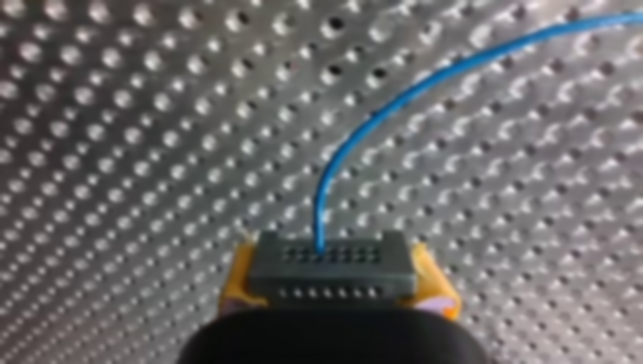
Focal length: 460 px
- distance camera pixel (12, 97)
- 23.0 centimeters
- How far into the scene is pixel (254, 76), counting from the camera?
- 20.7 centimeters
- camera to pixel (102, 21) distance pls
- 20.1 centimeters
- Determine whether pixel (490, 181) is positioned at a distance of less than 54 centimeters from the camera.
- yes
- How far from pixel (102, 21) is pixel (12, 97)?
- 7.1 centimeters
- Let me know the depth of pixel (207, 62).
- 20.6 centimeters
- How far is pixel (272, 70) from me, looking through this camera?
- 20.5 centimeters
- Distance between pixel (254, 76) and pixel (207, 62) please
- 2.2 centimeters
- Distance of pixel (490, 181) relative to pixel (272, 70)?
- 11.8 centimeters
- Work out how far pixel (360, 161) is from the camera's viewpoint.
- 22.6 centimeters
